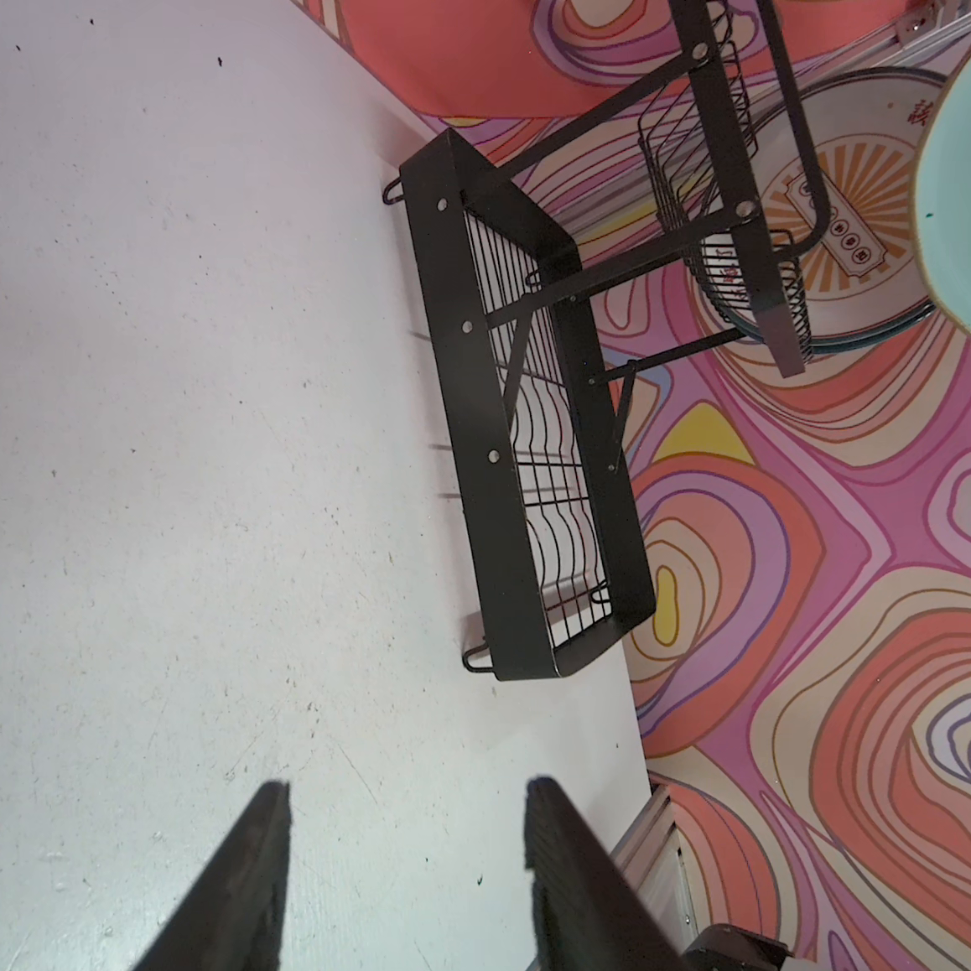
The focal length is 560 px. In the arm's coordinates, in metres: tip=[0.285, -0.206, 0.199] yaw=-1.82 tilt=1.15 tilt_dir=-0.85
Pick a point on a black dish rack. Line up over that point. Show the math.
Black dish rack: pixel (490, 361)
Going straight down, the gripper lands at: (3, 777)
Offset right in the picture: about 0.223 m
Offset up in the picture: about 0.248 m
Picture right, in the arm's axes = (cos(yaw), sin(yaw)) = (cos(-1.82), sin(-1.82)) = (-0.247, -0.969)
Picture up, in the arm's axes = (-sin(yaw), cos(yaw)) = (0.969, -0.247)
Move = offset right * picture right + offset up * picture up = 0.223 * (-0.247, -0.969) + 0.248 * (0.969, -0.247) = (0.185, -0.277) m
Target = tip + move = (0.285, -0.206) + (0.185, -0.277) = (0.470, -0.483) m
Length of the move = sqrt(0.185^2 + (-0.277)^2) = 0.333 m
Already lined up (within 0.02 m)? 0.333 >= 0.02, so no
